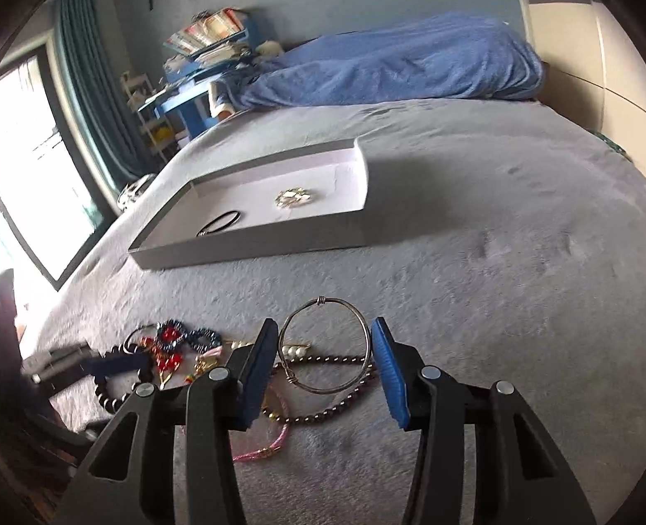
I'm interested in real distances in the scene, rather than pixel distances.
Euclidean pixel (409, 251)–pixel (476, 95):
84.0 centimeters.
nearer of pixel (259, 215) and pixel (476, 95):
Pixel (259, 215).
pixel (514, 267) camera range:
16.3 centimeters.
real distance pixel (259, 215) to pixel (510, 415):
30.0 centimeters.
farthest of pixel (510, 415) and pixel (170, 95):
Pixel (170, 95).
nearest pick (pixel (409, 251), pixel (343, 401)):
Pixel (343, 401).
